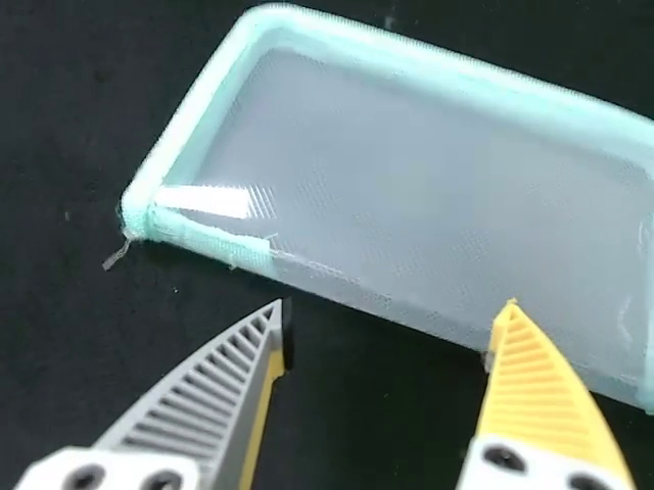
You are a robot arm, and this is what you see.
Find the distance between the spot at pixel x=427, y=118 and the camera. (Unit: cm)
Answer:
Its depth is about 22.8 centimeters.
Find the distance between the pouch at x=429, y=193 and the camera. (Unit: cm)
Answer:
Its depth is about 21.2 centimeters.
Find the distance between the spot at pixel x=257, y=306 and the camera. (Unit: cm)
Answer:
Its depth is about 18.8 centimeters.
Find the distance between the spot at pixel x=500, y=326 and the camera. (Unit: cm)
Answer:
Its depth is about 11.9 centimeters.
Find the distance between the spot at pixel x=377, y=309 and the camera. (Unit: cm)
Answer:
Its depth is about 19.0 centimeters.
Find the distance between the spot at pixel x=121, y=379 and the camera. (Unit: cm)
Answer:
Its depth is about 17.5 centimeters.
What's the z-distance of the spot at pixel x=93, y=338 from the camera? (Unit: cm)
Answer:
18.0 centimeters, roughly.
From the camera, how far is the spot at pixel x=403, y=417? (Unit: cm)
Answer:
It's 17.6 centimeters away.
